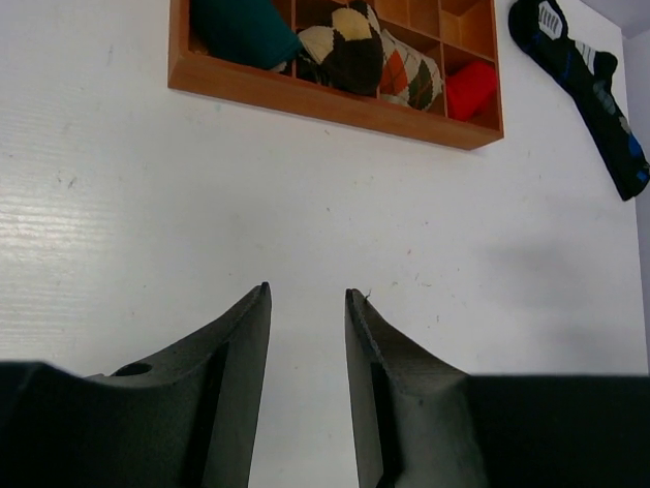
Kindly provide the distance between the point at (295,166) and the point at (73,140). Use cm.
Approximately 17.3 cm
When you look at this picture and think about how far things are from the camera, which would you say is nearer, the point at (295,166) or the point at (55,134)?
The point at (55,134)
Say the depth of the point at (11,255). Use cm.
Approximately 25.9 cm
Estimate the true distance between the point at (256,152) and the point at (109,325). Use cm.
Approximately 17.9 cm
whats closer to the camera the point at (73,140) or the point at (256,152)
The point at (73,140)
Compute the depth of the point at (109,325) in camera coordinates. Use cm.
Approximately 28.1 cm
i need the depth for the point at (40,39)
Use cm.
Approximately 28.0 cm
